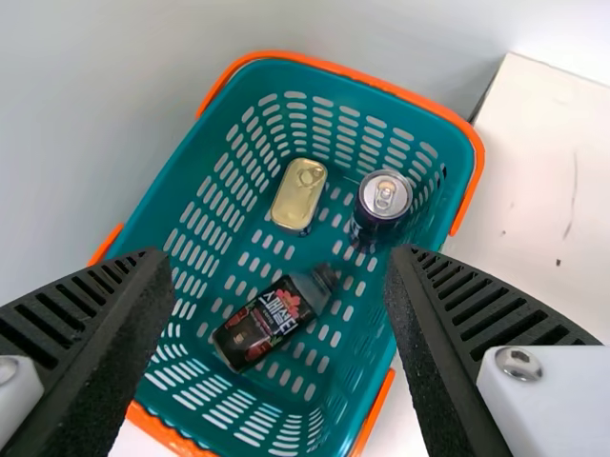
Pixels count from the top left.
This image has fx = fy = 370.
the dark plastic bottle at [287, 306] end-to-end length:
164 millimeters.
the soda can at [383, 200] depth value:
380 millimeters.
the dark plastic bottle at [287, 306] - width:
60 millimeters.
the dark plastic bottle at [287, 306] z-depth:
433 millimeters.
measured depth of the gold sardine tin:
494 millimeters.
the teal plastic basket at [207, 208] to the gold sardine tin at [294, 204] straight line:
118 millimeters.
